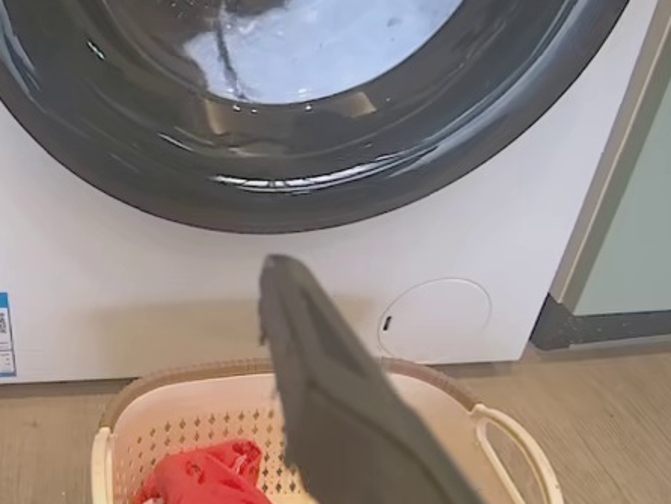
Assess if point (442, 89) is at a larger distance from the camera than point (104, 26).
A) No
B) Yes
B) Yes
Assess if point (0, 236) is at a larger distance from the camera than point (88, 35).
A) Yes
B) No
A) Yes
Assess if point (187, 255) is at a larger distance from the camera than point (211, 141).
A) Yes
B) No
A) Yes
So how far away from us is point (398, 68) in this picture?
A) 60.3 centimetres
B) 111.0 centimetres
A) 60.3 centimetres
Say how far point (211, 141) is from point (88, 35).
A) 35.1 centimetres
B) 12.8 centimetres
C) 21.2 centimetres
B) 12.8 centimetres
